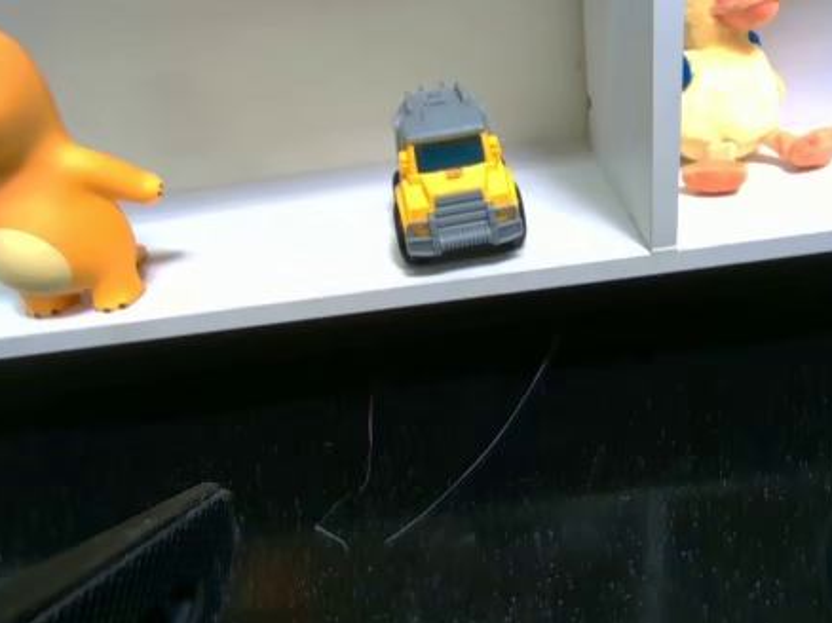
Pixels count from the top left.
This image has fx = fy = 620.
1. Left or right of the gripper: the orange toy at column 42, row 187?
Left
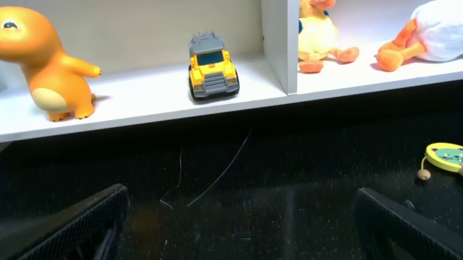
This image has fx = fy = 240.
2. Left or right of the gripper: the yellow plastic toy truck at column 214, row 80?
Left
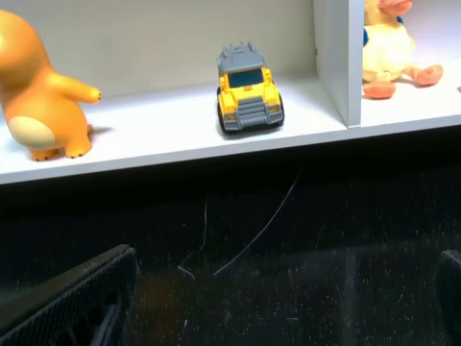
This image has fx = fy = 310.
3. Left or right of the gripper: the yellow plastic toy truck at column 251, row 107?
Left
